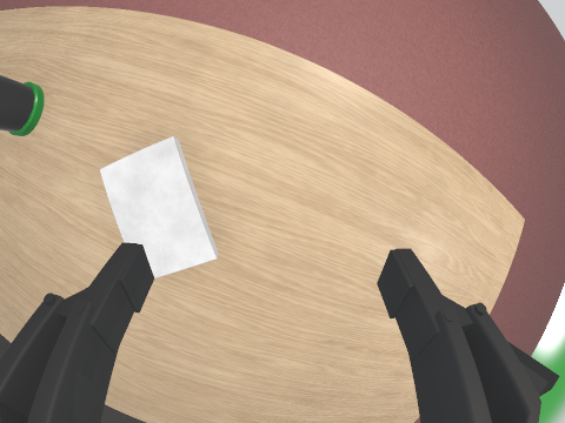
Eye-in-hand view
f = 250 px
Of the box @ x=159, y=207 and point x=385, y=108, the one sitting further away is point x=385, y=108.
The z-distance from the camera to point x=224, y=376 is 0.332 m.
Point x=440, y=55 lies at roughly 1.152 m from the camera.
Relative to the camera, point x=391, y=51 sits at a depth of 1.100 m.
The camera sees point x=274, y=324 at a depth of 0.332 m.
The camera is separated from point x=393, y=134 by 0.326 m.
